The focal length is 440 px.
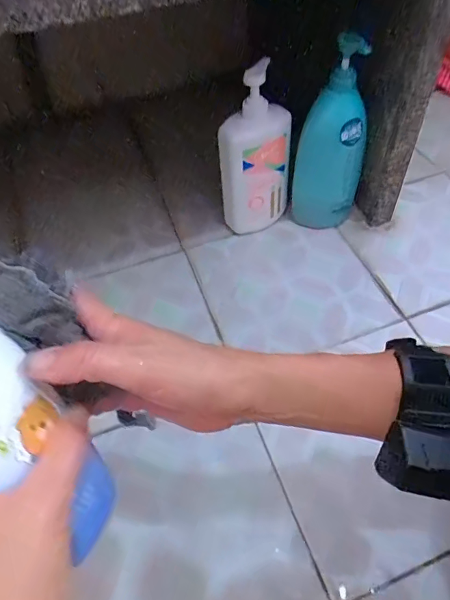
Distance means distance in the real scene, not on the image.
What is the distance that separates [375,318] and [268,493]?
0.272 m

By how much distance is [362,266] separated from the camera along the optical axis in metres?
0.657

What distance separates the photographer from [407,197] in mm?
715

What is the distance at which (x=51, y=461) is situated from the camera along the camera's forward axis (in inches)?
8.69

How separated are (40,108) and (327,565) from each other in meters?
0.643

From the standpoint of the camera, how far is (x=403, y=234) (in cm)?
68.4

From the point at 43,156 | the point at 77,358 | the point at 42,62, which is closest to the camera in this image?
the point at 77,358

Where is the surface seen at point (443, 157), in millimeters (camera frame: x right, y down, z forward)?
(399, -260, 782)

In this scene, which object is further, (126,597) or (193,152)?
(193,152)

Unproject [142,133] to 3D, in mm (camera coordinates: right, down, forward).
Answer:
(-115, -233, 608)

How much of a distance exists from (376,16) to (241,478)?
521mm

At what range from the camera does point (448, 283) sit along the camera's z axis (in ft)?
2.058

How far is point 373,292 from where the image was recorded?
0.633 metres

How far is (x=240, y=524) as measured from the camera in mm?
484

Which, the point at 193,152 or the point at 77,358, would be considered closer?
the point at 77,358

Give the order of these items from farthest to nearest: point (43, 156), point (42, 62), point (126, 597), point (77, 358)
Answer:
1. point (43, 156)
2. point (42, 62)
3. point (126, 597)
4. point (77, 358)

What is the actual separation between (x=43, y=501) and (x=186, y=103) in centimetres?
48.8

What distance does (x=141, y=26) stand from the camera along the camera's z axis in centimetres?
48.0

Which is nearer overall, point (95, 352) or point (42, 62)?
point (95, 352)

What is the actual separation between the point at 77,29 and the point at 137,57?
0.073 metres

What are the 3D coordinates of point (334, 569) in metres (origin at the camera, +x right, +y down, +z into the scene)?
(0.109, 0.267, 0.454)

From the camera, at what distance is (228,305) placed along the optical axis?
0.636 meters

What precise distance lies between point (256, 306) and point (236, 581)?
1.064 ft
